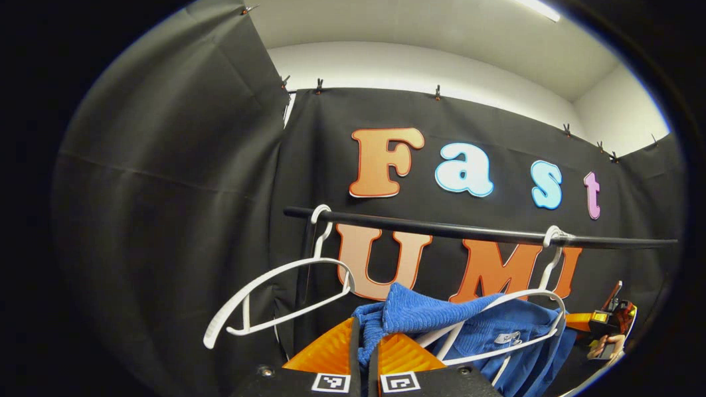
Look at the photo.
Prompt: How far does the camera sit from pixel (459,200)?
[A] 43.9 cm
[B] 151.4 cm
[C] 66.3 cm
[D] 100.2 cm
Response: C

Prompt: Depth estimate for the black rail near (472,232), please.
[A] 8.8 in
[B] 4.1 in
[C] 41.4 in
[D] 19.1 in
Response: A

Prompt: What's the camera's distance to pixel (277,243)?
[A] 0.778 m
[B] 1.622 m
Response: A

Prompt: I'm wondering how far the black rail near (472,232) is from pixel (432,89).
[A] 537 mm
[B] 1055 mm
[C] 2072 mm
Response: B

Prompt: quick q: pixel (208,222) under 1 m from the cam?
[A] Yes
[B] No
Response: A

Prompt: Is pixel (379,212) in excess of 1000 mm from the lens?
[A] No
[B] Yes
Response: A

